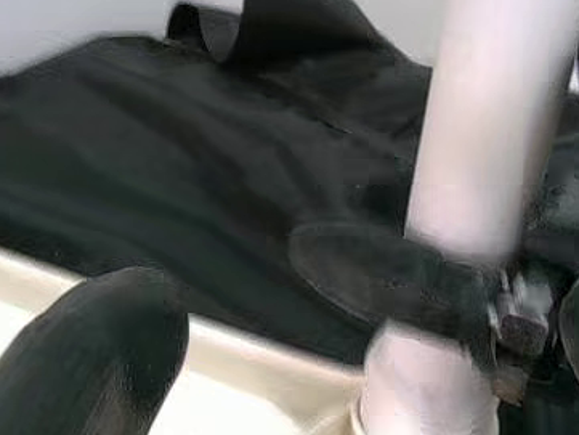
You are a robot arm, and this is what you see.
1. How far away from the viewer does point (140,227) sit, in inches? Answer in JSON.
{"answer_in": 15.3}
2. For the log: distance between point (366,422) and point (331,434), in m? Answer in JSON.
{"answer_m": 0.021}
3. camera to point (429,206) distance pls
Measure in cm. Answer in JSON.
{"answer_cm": 19.7}
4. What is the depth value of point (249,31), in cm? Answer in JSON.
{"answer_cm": 57.3}
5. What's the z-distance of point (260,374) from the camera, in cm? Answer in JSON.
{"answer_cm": 28.4}
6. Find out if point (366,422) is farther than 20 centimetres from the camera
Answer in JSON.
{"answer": true}
